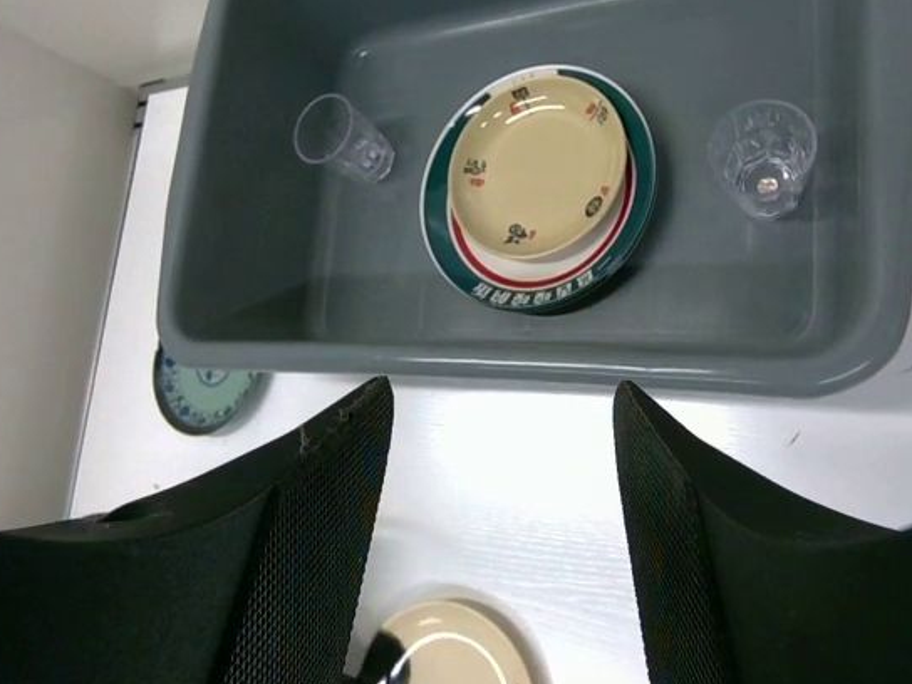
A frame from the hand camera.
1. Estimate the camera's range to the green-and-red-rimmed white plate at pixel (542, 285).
50.4 centimeters
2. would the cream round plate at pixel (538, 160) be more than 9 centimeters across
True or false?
True
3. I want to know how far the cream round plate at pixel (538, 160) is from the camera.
53.0 centimeters
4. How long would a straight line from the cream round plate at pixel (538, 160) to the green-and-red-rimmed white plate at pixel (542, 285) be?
10.5 centimeters
